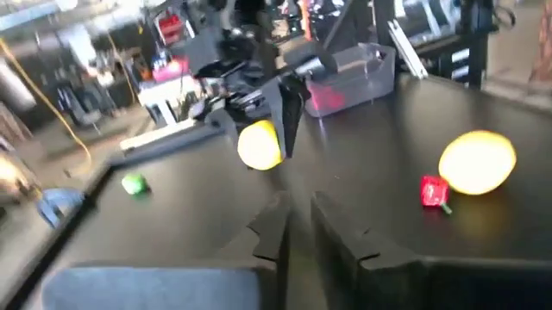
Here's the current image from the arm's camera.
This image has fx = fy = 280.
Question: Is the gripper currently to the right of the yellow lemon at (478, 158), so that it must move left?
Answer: no

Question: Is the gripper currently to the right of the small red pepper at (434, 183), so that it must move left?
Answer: no

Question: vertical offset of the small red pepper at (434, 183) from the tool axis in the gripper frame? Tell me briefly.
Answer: It's 6.5 centimetres down.

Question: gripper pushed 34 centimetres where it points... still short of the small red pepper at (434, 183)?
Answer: no

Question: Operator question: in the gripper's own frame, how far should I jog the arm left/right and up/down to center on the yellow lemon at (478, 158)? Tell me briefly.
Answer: Shift 18.0 centimetres right and 3.5 centimetres down.

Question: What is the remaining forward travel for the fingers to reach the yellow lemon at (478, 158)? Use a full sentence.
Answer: Along where the gripper points, the separation between its tips and the yellow lemon at (478, 158) is 15.2 centimetres.

